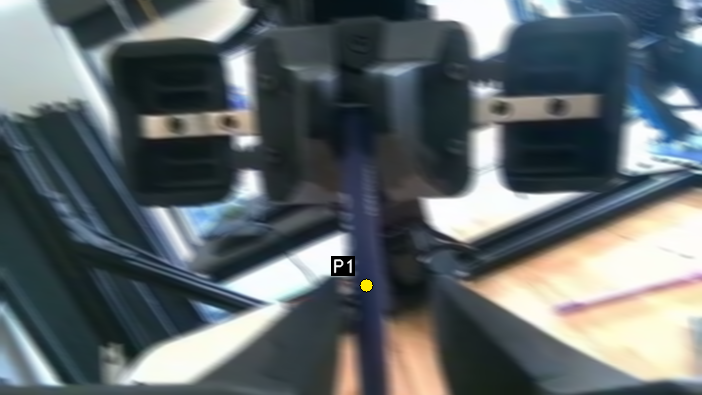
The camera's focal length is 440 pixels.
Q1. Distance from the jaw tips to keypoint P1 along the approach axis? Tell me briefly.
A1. Estimated 8 millimeters.

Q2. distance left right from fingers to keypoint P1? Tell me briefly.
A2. Roughly 6 millimeters to the left for keypoint P1.

